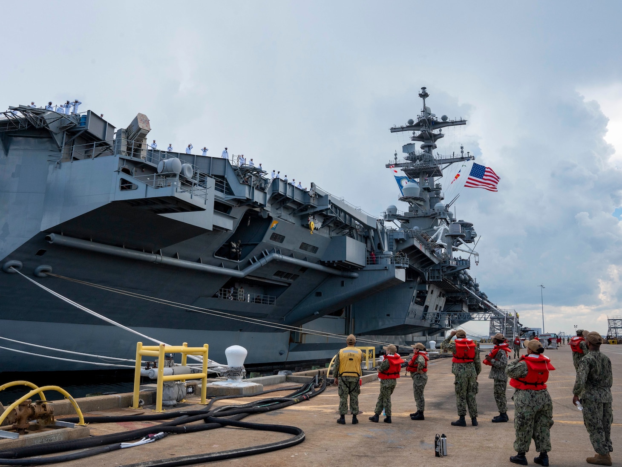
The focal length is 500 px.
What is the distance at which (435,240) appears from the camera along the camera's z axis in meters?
37.0

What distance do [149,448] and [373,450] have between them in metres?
2.19

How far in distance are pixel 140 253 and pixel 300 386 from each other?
7.04m

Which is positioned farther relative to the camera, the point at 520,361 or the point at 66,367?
the point at 66,367

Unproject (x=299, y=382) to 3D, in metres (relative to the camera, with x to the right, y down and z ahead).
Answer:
(-0.28, 3.60, 11.98)

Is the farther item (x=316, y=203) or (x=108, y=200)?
(x=316, y=203)

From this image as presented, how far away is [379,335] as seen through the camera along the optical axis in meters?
34.9

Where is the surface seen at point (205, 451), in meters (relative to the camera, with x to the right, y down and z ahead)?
(-0.98, 2.03, 4.63)

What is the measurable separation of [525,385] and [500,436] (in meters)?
1.44

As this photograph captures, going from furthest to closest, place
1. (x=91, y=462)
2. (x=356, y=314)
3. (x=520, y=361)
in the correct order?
(x=356, y=314)
(x=520, y=361)
(x=91, y=462)

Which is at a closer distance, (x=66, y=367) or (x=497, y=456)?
(x=497, y=456)

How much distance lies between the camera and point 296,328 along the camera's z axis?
935 inches

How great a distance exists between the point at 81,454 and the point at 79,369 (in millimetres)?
12755

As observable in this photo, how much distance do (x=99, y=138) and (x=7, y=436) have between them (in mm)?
11523

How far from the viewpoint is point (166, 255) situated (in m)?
16.5

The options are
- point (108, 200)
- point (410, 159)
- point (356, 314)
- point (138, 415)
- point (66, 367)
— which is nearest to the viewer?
point (138, 415)

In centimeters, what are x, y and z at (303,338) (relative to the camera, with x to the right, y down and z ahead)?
(-37, 560, 2644)

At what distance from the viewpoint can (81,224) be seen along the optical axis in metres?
13.2

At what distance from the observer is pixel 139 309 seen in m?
16.7

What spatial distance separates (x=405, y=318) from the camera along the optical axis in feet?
101

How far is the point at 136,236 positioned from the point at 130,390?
4757 mm

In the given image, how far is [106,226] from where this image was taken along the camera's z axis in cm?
1373

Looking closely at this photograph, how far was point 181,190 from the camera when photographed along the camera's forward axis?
12.8m
